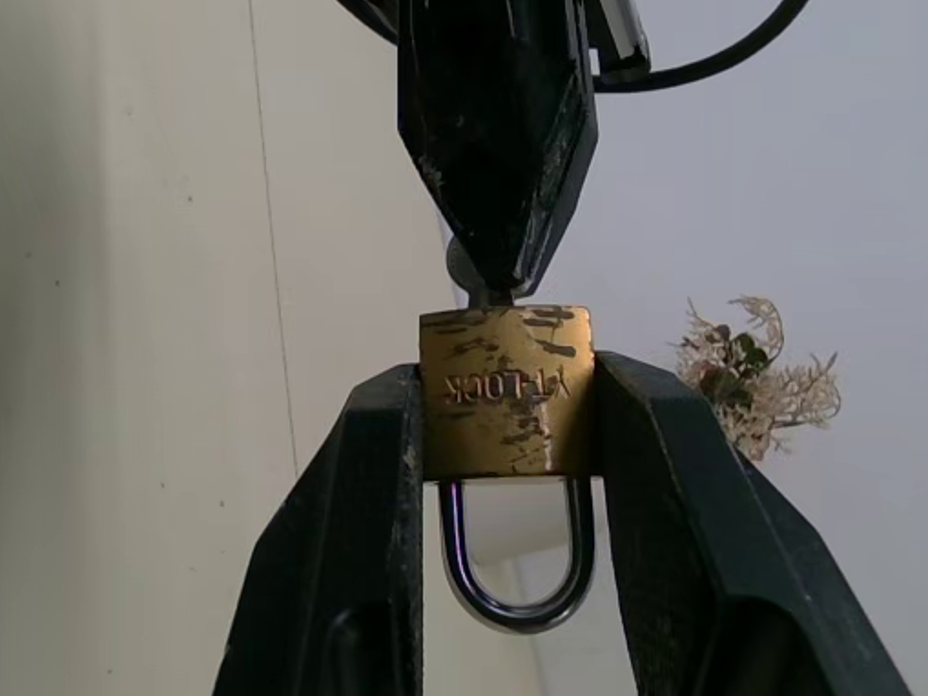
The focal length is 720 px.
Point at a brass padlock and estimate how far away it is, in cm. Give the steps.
Pixel: (507, 372)
Opposite edges: (505, 306), (510, 476)
Apparent size = √((510 − 505)² + (476 − 306)²) = 170 px
Physical size ≈ 2.3 cm
Distance from the camera = focal length × physical size ÷ apparent size = 720 × 2.3 ÷ 170 = 9.7 cm
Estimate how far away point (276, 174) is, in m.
0.410
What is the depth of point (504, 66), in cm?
10.7
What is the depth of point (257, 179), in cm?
39.3
